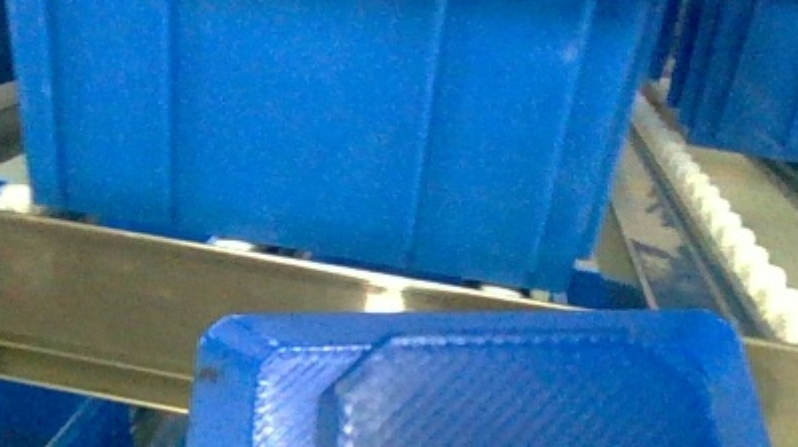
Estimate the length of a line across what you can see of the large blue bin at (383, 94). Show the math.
Physical size: about 30.2 cm
Opposite edges: (17, 48), (626, 126)
Size in pixels = sqrt((626 - 17)^2 + (126 - 48)^2) = 614 px
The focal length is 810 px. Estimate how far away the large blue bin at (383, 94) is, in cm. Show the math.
Depth = focal length * physical size / size in pixels = 810 * 30.2 / 614 = 39.8 cm
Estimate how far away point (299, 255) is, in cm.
43.2
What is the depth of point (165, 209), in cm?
42.7
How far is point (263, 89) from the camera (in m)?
0.392
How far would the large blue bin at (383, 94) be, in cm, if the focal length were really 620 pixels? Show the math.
Depth = focal length * physical size / size in pixels = 620 * 30.2 / 614 = 30.5 cm
